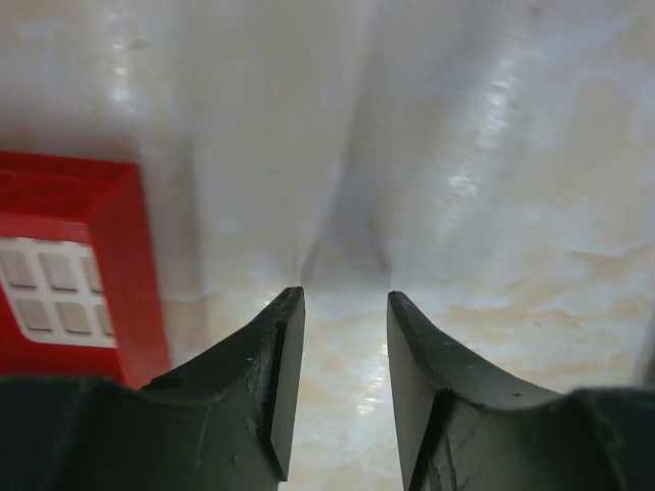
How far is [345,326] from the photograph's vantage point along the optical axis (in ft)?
0.555

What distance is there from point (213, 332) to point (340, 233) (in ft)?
0.219

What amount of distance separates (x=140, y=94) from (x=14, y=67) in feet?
0.105

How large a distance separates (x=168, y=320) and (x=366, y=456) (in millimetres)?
124

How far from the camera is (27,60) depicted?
116 mm

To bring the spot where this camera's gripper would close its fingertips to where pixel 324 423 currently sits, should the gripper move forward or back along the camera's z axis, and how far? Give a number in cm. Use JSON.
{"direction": "forward", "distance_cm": 5.7}

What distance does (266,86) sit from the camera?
118 millimetres

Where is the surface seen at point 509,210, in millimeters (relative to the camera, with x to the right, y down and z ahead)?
(58, -11, 139)

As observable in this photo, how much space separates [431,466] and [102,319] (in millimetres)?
142

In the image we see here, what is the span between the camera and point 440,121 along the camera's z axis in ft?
0.403

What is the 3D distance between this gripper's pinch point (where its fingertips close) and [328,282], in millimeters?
11

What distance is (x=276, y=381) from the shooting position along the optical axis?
0.299ft

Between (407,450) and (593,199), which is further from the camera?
(593,199)

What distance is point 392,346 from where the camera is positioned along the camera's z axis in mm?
124

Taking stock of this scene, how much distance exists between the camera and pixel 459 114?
122mm

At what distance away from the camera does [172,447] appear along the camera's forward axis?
0.046 meters

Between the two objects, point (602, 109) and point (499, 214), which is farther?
point (499, 214)

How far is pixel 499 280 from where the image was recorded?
155mm

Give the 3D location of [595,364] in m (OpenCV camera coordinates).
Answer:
(0.112, 0.050, 0.180)

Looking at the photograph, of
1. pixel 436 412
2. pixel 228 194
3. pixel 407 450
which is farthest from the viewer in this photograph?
pixel 228 194

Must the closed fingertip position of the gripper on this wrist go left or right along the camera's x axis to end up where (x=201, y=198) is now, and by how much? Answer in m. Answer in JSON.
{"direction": "left", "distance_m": 0.044}

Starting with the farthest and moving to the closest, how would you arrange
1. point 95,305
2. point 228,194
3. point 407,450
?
point 95,305
point 228,194
point 407,450

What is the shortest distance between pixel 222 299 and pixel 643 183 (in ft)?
0.473

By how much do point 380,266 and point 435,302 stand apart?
0.027 m

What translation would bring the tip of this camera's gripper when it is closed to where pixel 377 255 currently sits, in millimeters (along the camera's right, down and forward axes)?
(12, -16, 1)

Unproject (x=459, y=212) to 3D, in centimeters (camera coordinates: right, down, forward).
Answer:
(4.2, -1.1, 14.0)

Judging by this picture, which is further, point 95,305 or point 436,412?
point 95,305
